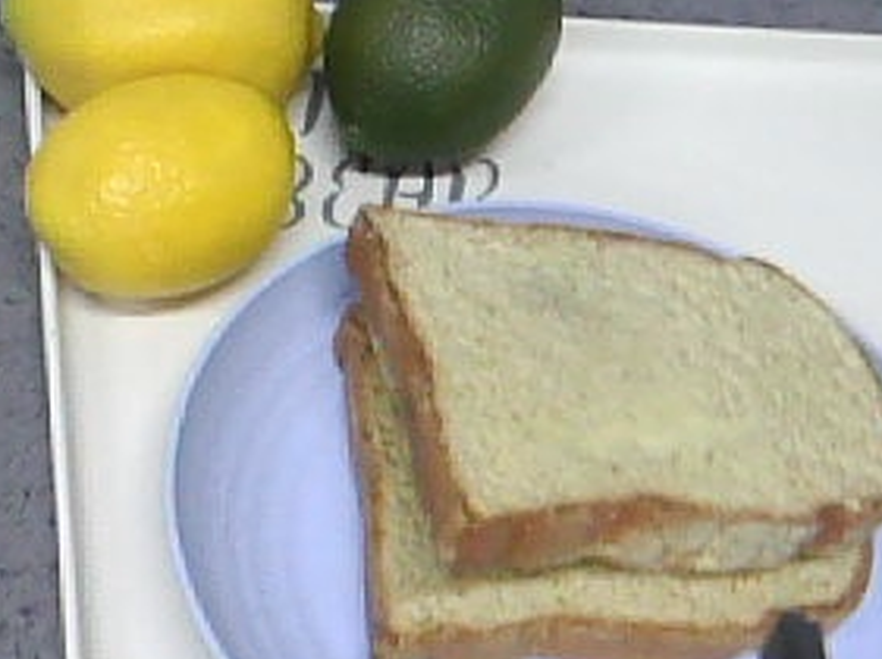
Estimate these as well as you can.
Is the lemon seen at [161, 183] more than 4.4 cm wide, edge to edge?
yes
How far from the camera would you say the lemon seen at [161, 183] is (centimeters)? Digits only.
40.5
